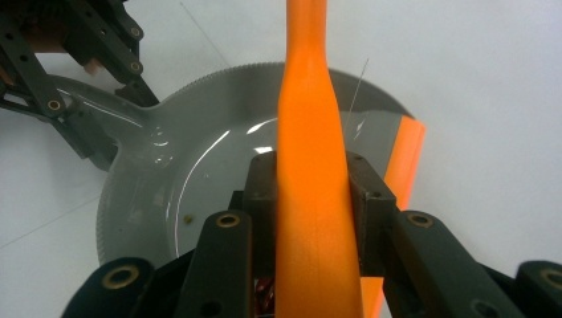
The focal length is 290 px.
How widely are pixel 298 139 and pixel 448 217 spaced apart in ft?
0.360

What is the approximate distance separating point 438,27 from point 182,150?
0.740 ft

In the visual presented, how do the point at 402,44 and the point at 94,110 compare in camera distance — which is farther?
the point at 402,44

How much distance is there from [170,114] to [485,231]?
187 millimetres

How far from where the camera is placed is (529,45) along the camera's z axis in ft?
0.699

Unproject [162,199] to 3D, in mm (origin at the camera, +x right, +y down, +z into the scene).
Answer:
(-71, 24, 173)

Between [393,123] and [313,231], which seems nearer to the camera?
[313,231]

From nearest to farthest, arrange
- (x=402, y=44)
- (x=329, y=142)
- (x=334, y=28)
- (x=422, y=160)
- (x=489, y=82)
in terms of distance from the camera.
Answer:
(x=329, y=142)
(x=422, y=160)
(x=489, y=82)
(x=402, y=44)
(x=334, y=28)

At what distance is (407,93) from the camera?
0.204m

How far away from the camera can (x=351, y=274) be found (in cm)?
7.3

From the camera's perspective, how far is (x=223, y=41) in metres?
0.264

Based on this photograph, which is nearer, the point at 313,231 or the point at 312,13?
the point at 313,231

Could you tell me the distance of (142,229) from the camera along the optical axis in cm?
15.2

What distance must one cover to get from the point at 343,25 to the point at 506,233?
7.83 inches

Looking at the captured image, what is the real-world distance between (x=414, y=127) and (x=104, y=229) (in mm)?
183

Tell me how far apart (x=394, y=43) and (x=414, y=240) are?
0.214 meters

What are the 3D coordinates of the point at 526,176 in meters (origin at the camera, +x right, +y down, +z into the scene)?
(0.138, 0.010, 0.161)

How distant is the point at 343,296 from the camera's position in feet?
0.229

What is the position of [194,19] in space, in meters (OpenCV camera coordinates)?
(-0.087, -0.141, 0.290)

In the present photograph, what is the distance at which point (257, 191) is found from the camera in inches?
3.17

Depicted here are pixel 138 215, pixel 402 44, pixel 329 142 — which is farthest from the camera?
pixel 402 44

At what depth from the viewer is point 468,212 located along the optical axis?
6.07 inches

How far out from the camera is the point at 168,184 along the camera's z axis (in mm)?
179
